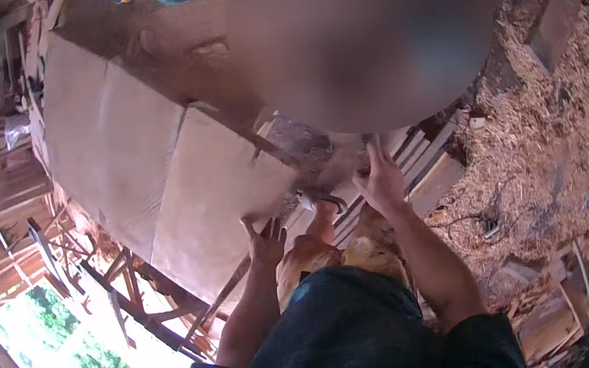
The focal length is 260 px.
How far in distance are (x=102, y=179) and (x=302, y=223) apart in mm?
1000

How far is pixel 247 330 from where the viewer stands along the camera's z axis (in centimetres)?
38.4

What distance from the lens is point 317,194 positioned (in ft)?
4.390

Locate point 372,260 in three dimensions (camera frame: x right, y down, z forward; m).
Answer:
(0.162, 0.158, 0.510)

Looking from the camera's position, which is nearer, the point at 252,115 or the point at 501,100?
the point at 252,115

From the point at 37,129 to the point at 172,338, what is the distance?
2.329 meters

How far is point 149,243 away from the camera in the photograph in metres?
0.842

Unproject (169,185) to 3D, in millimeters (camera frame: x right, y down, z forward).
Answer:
(-332, 7, 644)

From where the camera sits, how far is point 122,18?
0.490 meters

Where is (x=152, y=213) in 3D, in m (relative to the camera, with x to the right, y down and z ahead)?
(-0.438, 0.097, 0.728)

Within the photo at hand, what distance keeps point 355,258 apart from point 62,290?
378.2 cm

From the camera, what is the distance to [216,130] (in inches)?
20.83

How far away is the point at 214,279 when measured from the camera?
810 millimetres

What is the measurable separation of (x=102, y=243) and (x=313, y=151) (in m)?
3.177

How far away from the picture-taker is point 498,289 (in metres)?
1.679

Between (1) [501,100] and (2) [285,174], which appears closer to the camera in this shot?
(2) [285,174]

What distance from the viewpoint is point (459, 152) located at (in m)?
1.249

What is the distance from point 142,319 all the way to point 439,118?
222.6 cm

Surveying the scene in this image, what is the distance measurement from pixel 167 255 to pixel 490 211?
1841 millimetres

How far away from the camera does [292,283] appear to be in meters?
0.619
